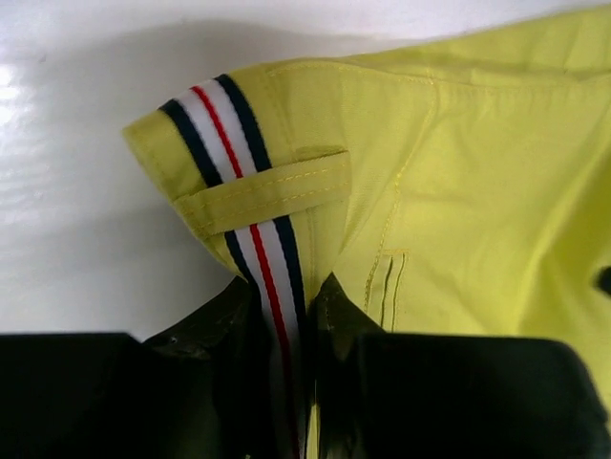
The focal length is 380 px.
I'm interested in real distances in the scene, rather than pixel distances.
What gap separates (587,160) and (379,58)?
0.14 metres

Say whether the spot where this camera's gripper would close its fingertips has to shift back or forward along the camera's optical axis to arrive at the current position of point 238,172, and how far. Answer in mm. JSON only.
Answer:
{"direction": "back", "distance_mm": 43}

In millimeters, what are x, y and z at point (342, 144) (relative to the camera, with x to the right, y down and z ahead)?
(13, -31, 133)

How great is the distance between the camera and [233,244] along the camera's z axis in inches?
4.36

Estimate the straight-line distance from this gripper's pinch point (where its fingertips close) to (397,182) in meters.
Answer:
0.06

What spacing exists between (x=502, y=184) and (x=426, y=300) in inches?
2.72

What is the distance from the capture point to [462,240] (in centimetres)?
18.2

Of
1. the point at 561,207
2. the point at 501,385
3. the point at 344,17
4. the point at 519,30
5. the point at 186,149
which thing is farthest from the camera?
the point at 561,207

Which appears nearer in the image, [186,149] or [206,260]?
[186,149]

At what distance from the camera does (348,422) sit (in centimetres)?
3.0

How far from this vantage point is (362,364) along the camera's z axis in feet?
0.11

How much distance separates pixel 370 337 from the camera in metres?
0.03

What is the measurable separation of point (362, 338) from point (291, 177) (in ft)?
0.27

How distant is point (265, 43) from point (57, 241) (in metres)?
0.09

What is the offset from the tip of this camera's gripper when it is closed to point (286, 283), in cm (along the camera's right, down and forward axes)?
(0.0, -0.1, -3.5)

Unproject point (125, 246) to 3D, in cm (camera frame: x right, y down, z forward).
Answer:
(-6.1, 0.4, 12.6)

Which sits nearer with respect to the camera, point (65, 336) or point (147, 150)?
point (65, 336)

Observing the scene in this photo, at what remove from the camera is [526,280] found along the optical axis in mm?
217

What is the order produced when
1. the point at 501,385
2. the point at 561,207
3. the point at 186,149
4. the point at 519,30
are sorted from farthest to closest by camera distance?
the point at 561,207, the point at 519,30, the point at 186,149, the point at 501,385

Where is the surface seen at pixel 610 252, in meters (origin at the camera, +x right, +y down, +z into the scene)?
(0.163, 0.011, 0.198)

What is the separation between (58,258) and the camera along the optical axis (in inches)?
4.61

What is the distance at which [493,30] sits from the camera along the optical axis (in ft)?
0.54

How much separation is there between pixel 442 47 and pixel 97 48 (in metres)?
0.13

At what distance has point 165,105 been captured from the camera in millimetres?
109

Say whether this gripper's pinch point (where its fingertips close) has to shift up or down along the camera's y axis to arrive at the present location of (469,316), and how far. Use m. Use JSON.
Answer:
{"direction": "down", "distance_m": 0.028}

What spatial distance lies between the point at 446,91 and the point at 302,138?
7.3 cm
